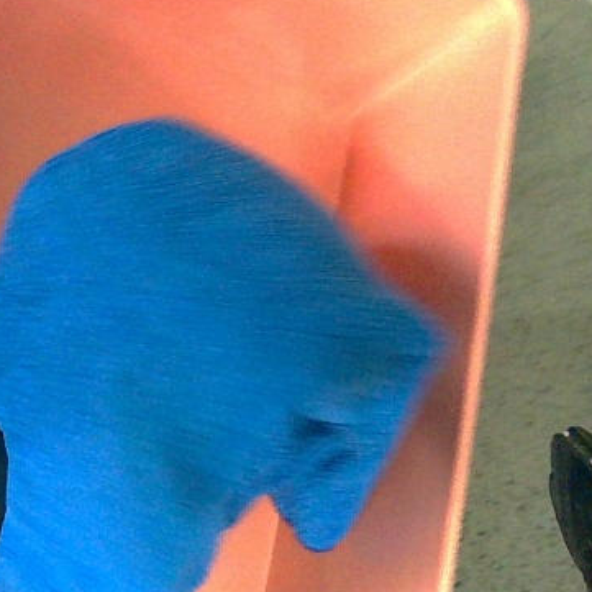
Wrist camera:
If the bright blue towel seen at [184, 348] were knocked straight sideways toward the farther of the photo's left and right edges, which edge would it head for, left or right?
right
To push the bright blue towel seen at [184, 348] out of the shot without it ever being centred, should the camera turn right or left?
right
